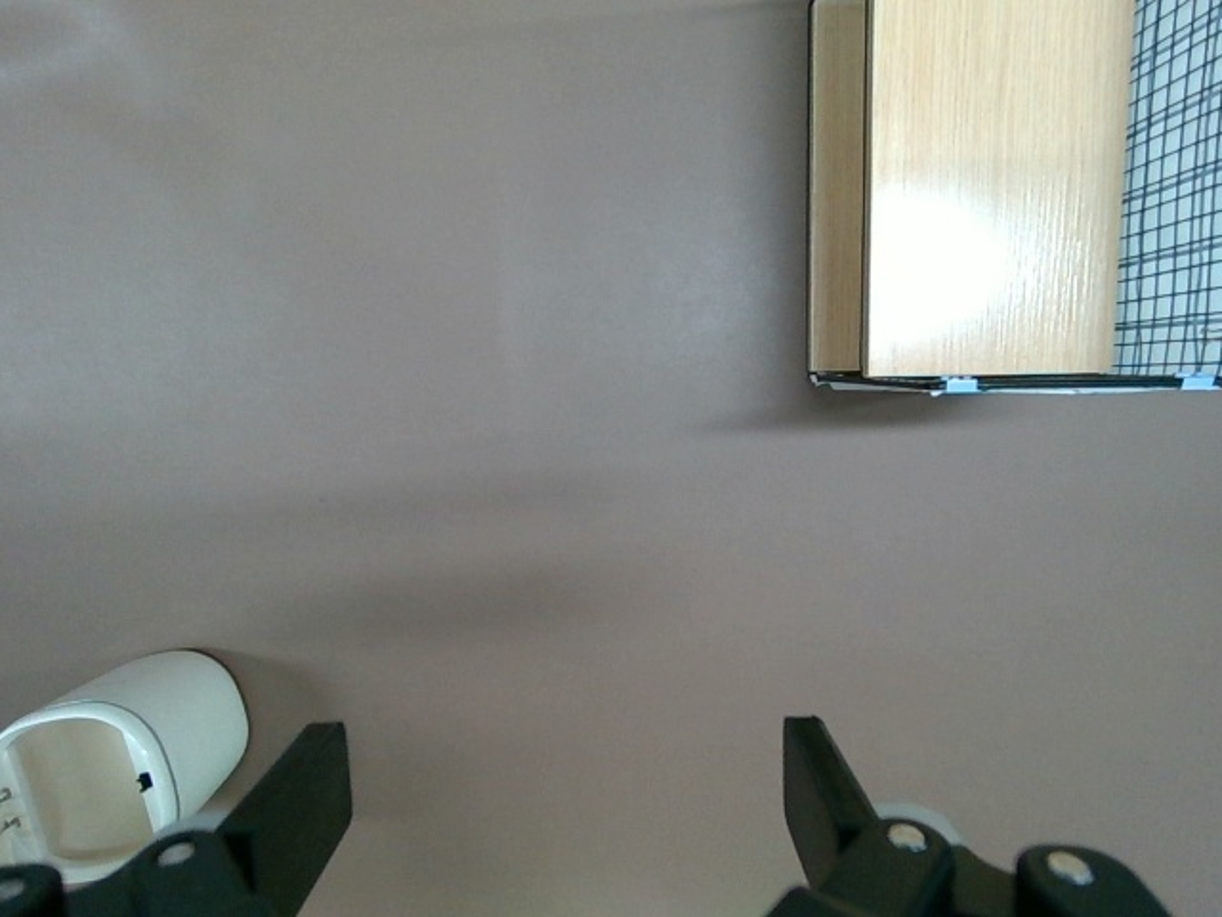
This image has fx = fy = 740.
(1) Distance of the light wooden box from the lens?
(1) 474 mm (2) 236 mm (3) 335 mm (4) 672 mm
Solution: 1
